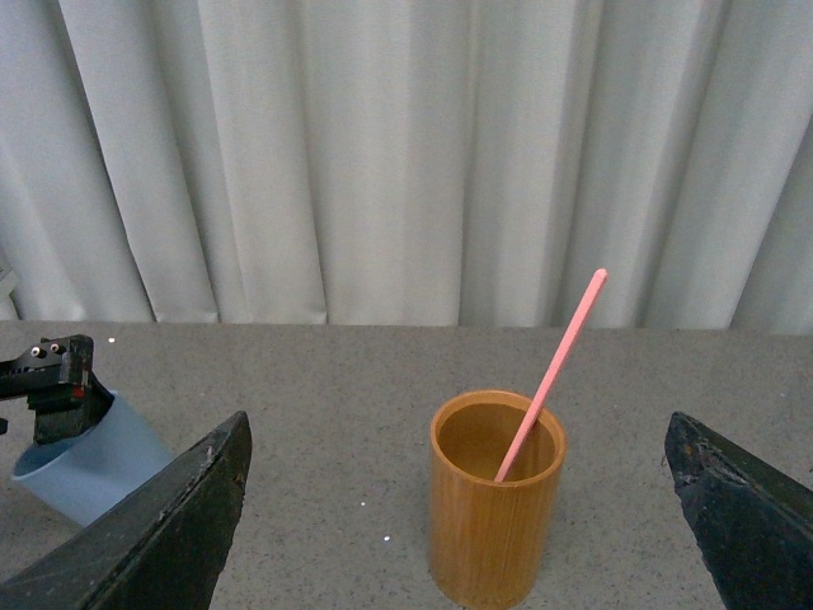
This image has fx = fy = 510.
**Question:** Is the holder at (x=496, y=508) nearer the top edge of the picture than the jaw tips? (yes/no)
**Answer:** No.

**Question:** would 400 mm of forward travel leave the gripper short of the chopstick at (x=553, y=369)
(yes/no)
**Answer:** No

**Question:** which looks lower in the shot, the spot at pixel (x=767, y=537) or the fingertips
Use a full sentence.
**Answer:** The spot at pixel (x=767, y=537) is lower in the shot.

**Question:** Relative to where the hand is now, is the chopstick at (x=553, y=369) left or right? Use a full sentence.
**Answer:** From the hand's current position, the chopstick at (x=553, y=369) is to the right.

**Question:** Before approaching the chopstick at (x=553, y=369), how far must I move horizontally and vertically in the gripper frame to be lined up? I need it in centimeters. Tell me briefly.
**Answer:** The gripper should go 7.7 cm right and 10.8 cm down.

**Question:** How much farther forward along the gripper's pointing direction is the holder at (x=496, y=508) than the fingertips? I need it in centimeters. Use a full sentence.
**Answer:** The remaining forward travel before the fingers are even with the holder at (x=496, y=508) is 11.7 cm.

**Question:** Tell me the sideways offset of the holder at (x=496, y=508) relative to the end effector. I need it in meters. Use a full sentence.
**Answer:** The arm's lateral step to align the jaws with the holder at (x=496, y=508) is 0.042 m right.

